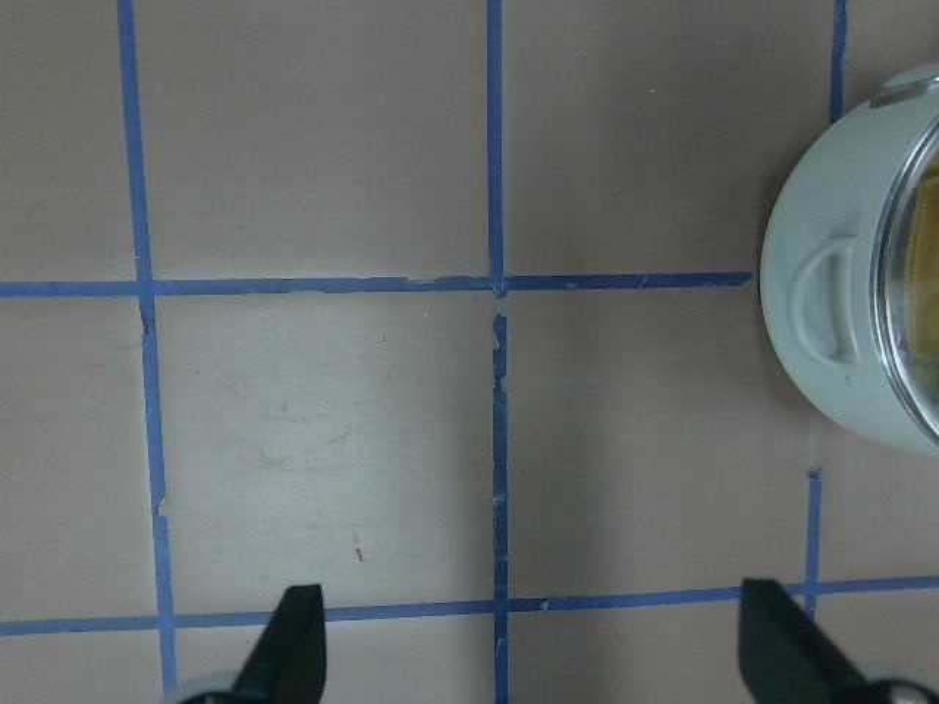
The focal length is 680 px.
Wrist-cam up/down from the gripper axis toward the pot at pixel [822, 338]: up
lens-to-pot distance: 38.9 cm
the pot L-R distance from jaws: right by 18.5 cm
